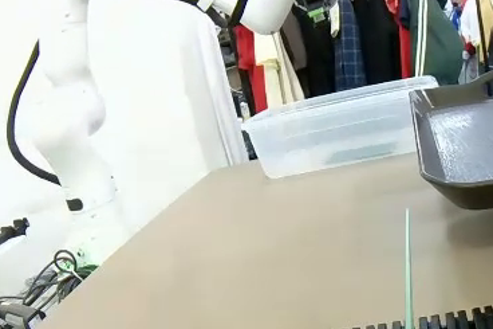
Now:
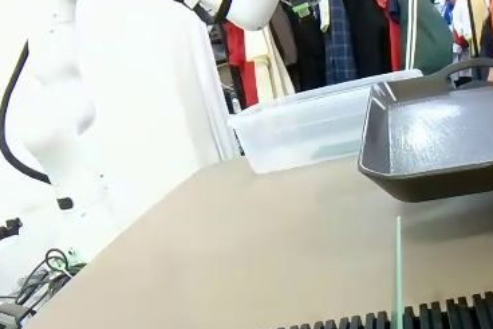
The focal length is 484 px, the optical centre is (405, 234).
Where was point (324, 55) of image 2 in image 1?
[334, 60]
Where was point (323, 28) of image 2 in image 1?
[333, 33]
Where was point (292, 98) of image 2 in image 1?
[307, 103]
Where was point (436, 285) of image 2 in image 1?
[458, 293]
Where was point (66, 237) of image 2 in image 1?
[75, 238]
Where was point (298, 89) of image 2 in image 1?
[307, 93]
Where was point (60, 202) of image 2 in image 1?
[70, 203]
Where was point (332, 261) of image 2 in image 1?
[353, 267]
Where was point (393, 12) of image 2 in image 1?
[403, 18]
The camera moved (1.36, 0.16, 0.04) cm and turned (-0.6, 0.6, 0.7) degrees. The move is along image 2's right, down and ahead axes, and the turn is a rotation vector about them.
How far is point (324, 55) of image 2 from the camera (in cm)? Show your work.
In image 1: (334, 60)
Lens distortion: too large to triangulate
Estimated depth ≈ 186.1 cm
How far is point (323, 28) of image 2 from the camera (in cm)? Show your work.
In image 1: (333, 33)
Lens distortion: too large to triangulate
Estimated depth ≈ 180.2 cm
